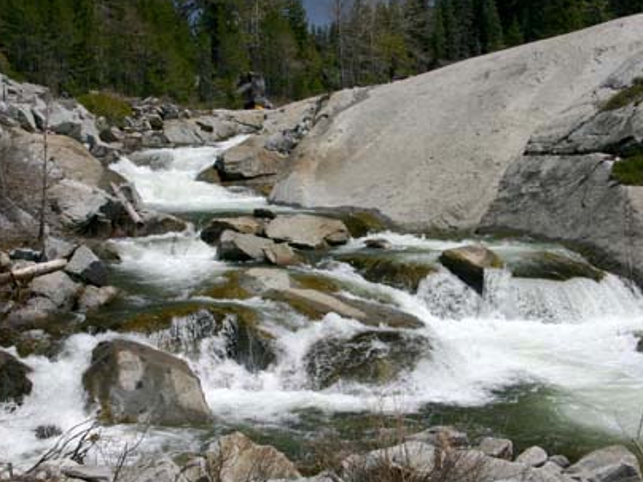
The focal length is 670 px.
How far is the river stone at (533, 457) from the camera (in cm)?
618.0
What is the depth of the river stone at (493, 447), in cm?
646.5
